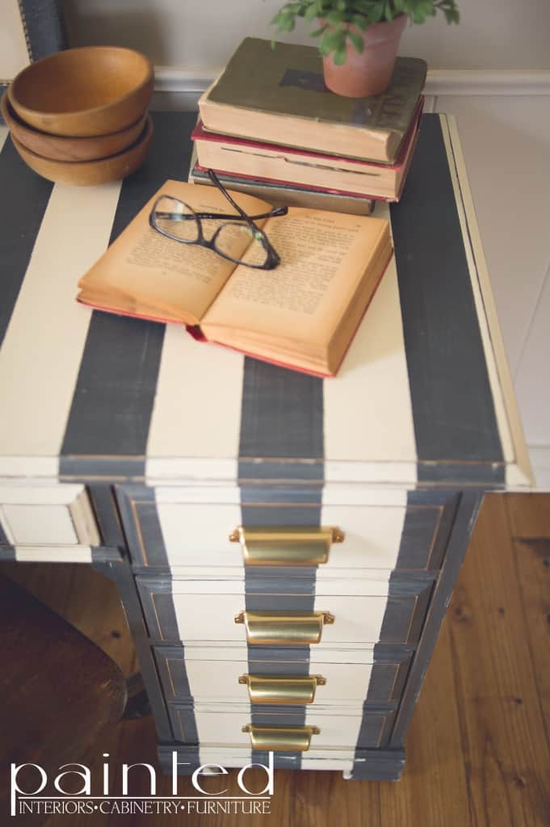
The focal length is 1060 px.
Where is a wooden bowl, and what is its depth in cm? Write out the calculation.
Pixel: (90, 166)
Opposite edges: (31, 168), (145, 155)
Span in the image = sqrt((145 - 31)^2 + (168 - 155)^2) = 115 px
Actual span: about 11.8 cm
Distance from the camera = focal length * actual span / span in the image = 1060 * 11.8 / 115 = 108.8 cm
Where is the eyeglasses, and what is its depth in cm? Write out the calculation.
Pixel: (224, 234)
Opposite edges: (152, 207), (276, 252)
Span in the image = sqrt((276 - 152)^2 + (252 - 207)^2) = 132 px
Actual span: about 12.8 cm
Distance from the camera = focal length * actual span / span in the image = 1060 * 12.8 / 132 = 102.8 cm
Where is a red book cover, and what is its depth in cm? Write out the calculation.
Pixel: (316, 157)
Opposite edges: (198, 163), (411, 158)
Span in the image = sqrt((411 - 198)^2 + (163 - 158)^2) = 213 px
Actual span: about 20.9 cm
Distance from the camera = focal length * actual span / span in the image = 1060 * 20.9 / 213 = 104.0 cm
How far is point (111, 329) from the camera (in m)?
0.992
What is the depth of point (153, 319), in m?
0.982
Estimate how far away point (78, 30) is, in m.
1.178
